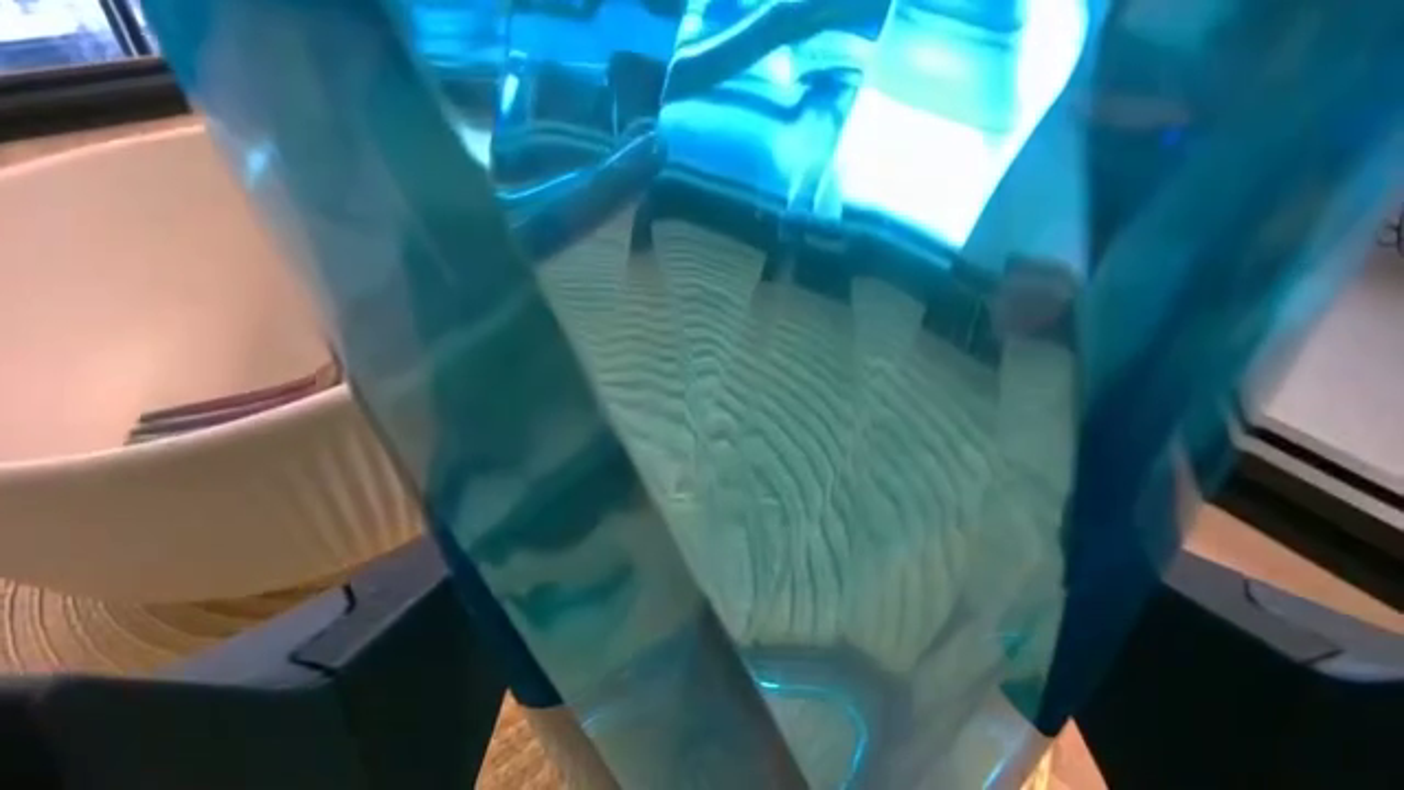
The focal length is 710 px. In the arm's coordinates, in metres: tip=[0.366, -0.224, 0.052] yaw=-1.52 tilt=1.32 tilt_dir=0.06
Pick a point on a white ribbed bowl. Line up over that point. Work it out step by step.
White ribbed bowl: at (159, 317)
Going straight down, the gripper lands at: (772, 737)
Error right in the image: about -0.166 m
Error up in the image: about 0.094 m
Image right, in the arm's axes = (cos(yaw), sin(yaw)) = (cos(-1.52), sin(-1.52)) = (0.051, -0.999)
Image up, in the arm's axes = (-sin(yaw), cos(yaw)) = (0.999, 0.051)
Move = error right * image right + error up * image up = -0.166 * (0.051, -0.999) + 0.094 * (0.999, 0.051) = (0.085, 0.171) m
Target = tip + move = (0.366, -0.224) + (0.085, 0.171) = (0.451, -0.053) m
Distance to move = sqrt(0.085^2 + 0.171^2) = 0.191 m
Already lined up (within 0.02 m)? 0.191 >= 0.02, so no
